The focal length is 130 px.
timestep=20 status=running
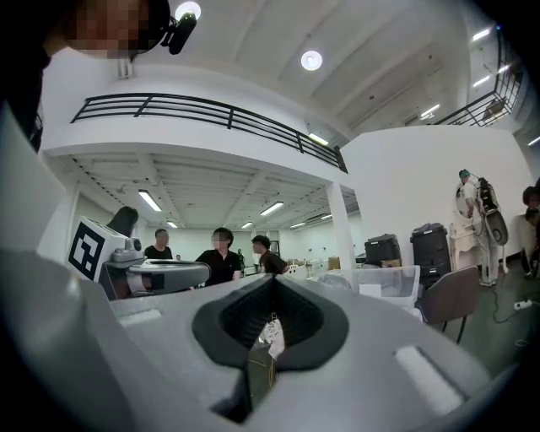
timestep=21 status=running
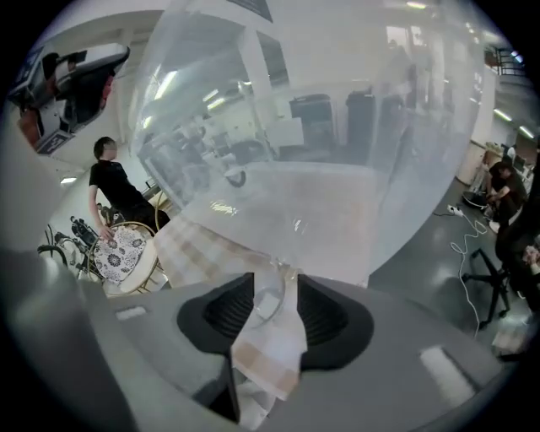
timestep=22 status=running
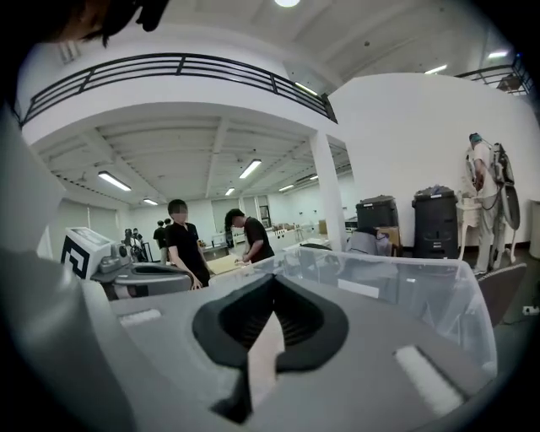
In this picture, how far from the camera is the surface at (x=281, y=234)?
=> 15.0 feet.
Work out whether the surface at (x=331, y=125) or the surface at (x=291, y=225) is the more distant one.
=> The surface at (x=291, y=225).
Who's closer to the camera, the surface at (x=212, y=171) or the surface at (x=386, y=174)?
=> The surface at (x=386, y=174).
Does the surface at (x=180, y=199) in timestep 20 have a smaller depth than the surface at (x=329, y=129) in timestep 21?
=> Nope.
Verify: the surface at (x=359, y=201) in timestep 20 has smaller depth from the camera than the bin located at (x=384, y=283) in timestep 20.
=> Nope.
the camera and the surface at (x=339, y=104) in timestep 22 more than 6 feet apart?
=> Yep.
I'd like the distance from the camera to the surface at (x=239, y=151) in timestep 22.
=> 8.5 feet.
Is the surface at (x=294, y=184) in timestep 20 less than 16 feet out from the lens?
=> Yep.
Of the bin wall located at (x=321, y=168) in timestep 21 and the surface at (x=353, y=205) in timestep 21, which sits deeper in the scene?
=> The bin wall located at (x=321, y=168) in timestep 21.
